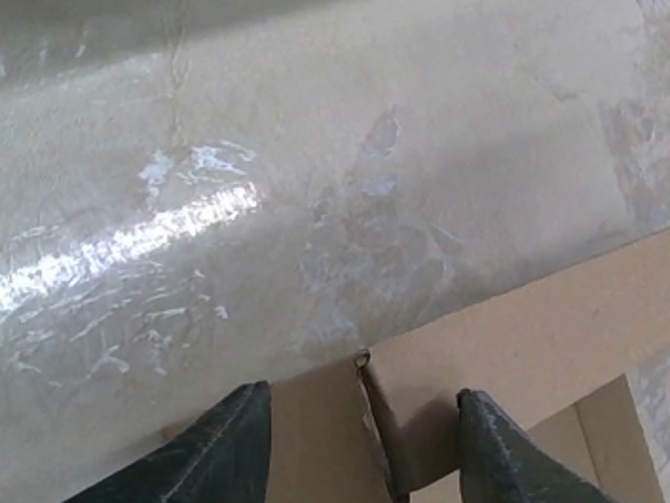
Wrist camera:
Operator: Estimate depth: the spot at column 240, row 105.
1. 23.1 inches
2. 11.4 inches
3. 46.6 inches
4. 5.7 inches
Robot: 2
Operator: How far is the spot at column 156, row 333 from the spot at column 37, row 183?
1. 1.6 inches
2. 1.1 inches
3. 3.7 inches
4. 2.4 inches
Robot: 4
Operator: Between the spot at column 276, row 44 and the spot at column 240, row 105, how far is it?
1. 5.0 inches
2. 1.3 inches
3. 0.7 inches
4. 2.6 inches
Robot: 2
